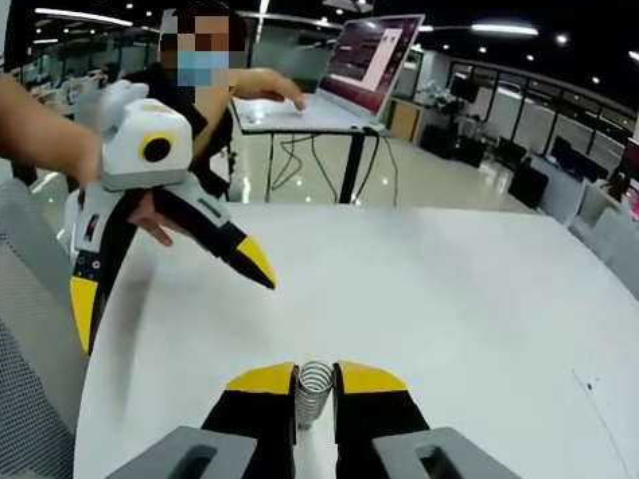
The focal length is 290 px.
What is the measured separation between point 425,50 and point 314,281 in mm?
6207

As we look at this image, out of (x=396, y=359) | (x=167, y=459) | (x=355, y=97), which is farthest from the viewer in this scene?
(x=355, y=97)

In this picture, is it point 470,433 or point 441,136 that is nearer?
point 470,433

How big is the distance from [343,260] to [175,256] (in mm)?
230

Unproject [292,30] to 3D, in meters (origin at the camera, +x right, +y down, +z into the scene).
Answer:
(-0.460, -4.002, 4.367)

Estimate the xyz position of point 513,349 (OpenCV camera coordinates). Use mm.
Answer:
(255, 142, 289)

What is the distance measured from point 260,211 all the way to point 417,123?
4841mm

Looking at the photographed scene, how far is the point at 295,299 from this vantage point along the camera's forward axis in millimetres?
319

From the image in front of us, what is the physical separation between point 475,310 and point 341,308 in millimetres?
196

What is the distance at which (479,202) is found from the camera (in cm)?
324.1

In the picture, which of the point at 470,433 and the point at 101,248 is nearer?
the point at 101,248

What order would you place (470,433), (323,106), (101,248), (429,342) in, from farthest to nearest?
(323,106) > (429,342) > (470,433) > (101,248)

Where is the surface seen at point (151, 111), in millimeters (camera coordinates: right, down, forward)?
(-124, -97, 170)

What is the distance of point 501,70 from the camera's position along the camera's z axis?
3958mm

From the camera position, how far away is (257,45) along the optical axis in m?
4.41

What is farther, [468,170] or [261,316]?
[468,170]

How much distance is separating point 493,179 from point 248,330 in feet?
17.24

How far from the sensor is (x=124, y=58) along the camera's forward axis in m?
3.65

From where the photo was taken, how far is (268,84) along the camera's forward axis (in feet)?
1.42

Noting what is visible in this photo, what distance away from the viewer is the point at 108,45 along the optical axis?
335.0cm

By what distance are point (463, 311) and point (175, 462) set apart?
1.238 feet

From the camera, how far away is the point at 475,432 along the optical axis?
0.20m

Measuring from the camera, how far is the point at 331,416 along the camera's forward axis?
0.21m
